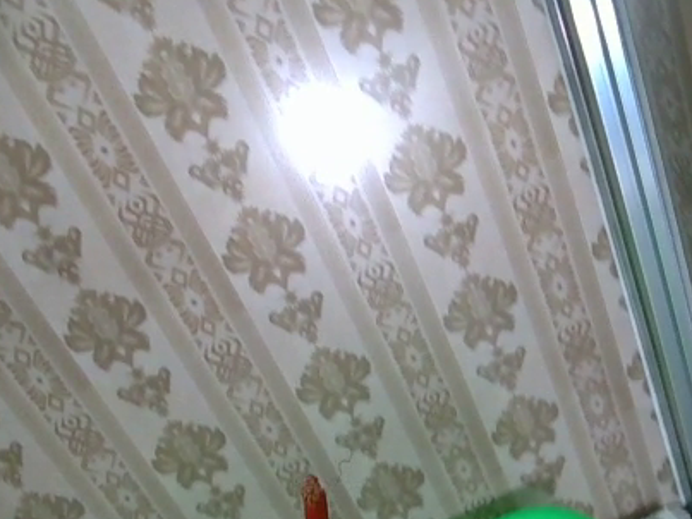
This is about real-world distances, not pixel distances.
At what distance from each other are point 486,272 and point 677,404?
0.231 m

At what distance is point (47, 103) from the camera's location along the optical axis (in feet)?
1.524

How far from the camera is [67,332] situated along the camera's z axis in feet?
1.689

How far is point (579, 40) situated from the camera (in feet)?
1.640

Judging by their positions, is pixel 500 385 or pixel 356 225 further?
pixel 500 385

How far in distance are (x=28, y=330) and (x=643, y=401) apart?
22.04 inches

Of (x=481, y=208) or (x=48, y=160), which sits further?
(x=481, y=208)

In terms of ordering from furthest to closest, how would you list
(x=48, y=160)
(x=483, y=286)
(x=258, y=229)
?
(x=483, y=286) > (x=258, y=229) > (x=48, y=160)

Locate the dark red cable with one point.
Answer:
[313,504]

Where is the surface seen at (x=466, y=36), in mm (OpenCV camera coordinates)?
(88, -163, 511)

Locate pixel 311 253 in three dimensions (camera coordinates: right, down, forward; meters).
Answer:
(-0.028, -0.004, 0.537)

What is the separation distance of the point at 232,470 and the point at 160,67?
341mm

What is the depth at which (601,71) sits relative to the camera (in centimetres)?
50.6

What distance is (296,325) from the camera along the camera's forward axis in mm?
553

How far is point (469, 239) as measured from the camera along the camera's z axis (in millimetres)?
562

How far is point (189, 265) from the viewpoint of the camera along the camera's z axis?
1.705ft

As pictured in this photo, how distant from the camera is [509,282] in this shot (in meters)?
0.582

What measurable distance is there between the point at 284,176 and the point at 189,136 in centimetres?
7.5
